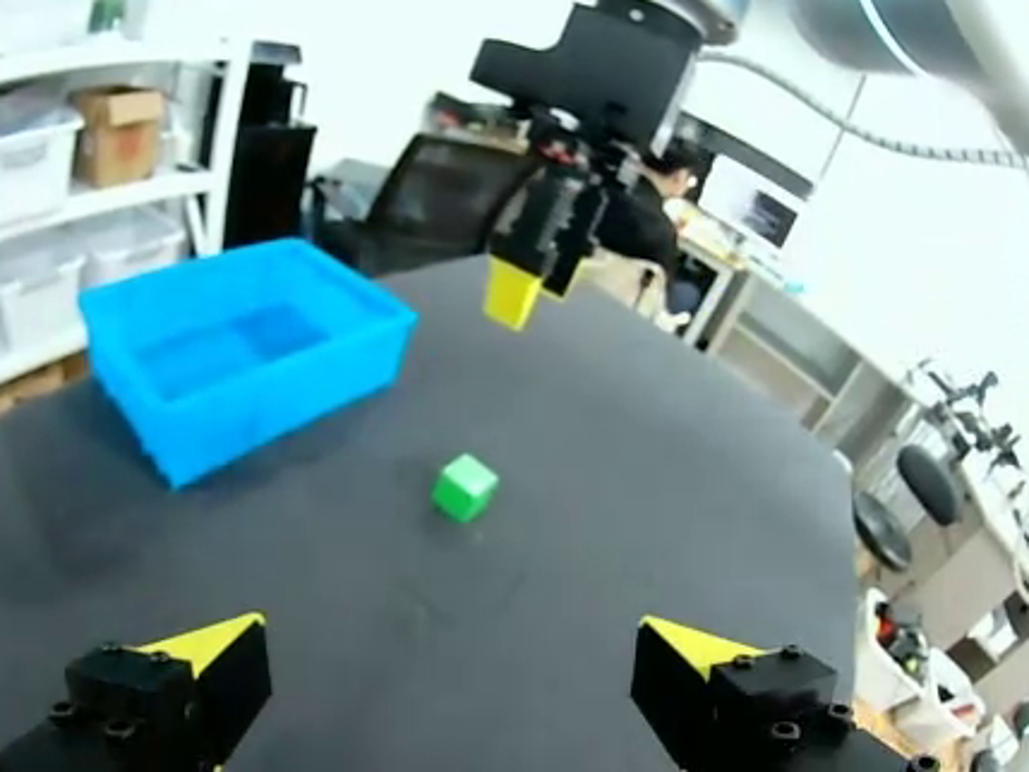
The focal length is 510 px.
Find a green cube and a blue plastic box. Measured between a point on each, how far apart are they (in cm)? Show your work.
Green cube: at (464, 487), depth ≈ 33.6 cm
Blue plastic box: at (219, 353), depth ≈ 39.9 cm
Gap across the image ≈ 23.3 cm
Depth gap = 39.9 - 33.6 = 6.3 cm
Distance = sqrt(gap across the image^2 + depth gap^2) = sqrt(23.3^2 + 6.3^2) = 24.1 cm
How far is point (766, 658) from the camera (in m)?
0.080
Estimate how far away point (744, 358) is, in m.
2.486
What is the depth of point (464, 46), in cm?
214.4
